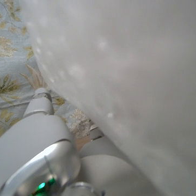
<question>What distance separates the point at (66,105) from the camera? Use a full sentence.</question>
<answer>By my estimate, the point at (66,105) is 17.9 in from the camera.</answer>
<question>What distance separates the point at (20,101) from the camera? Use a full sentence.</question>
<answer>By my estimate, the point at (20,101) is 15.2 in from the camera.</answer>
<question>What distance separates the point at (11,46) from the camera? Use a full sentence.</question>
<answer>By my estimate, the point at (11,46) is 15.2 in from the camera.</answer>
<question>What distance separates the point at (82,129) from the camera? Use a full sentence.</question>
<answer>By my estimate, the point at (82,129) is 18.7 in from the camera.</answer>
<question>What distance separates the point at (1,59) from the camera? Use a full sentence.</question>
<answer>By my estimate, the point at (1,59) is 14.5 in from the camera.</answer>
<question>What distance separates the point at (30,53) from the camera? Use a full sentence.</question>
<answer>By my estimate, the point at (30,53) is 15.9 in from the camera.</answer>
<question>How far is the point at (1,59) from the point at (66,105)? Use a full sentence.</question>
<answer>Taking depth into account, the point at (1,59) and the point at (66,105) are 9.1 in apart.</answer>
